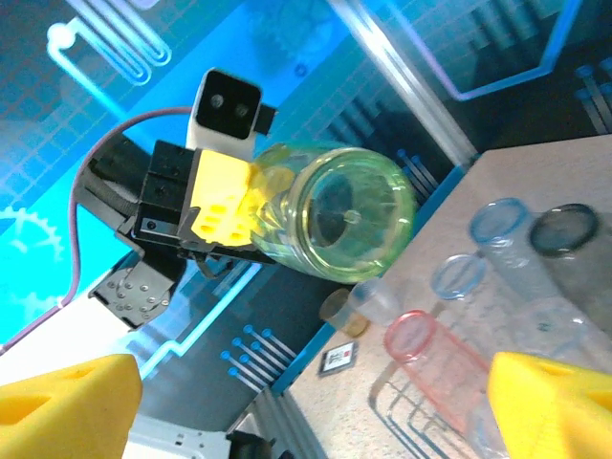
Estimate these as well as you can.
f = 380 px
depth of the surface at (170, 209) relative to the surface at (111, 373), how much more
No need to be exact. Don't use digits.
Seventeen centimetres.
Tell me the distance from the viewpoint to the surface at (443, 91). No need to be exact. Don't use digits.
Eighty-four centimetres.
I'd like the distance from the camera to the surface at (15, 370). No need to be exact. Don't use digits.
Thirty-seven centimetres.
